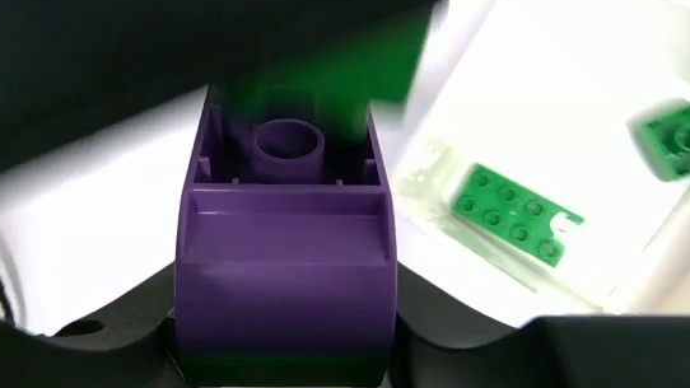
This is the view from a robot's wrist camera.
Operator: Filling the blank in 'the long green lego brick seen at 495,204 is to the ___ of the purple plastic toy brick seen at 287,267', which word makes it false, right or left?
Robot: Left
Operator: Which side of the long green lego brick seen at 495,204, right or left in the image, would need padding to protect it from a sideways knock against the purple plastic toy brick seen at 287,267?
Robot: Left
Operator: With two side-by-side cameras at this spot, which would have the smaller pixel offset between views: the long green lego brick seen at 495,204 or the purple plastic toy brick seen at 287,267?
Robot: The long green lego brick
